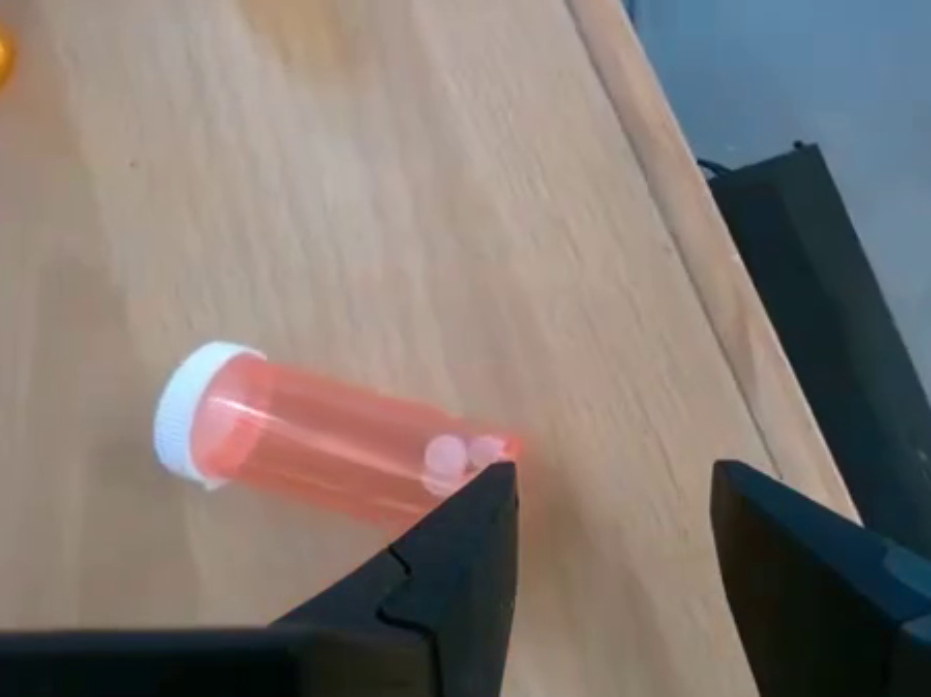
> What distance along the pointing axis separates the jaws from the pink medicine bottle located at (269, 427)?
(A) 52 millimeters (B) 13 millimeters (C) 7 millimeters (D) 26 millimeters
D
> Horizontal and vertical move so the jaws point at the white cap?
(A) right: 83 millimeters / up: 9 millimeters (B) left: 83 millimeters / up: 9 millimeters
B
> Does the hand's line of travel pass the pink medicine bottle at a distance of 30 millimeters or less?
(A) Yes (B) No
B
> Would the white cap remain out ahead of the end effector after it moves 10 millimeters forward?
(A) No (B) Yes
B
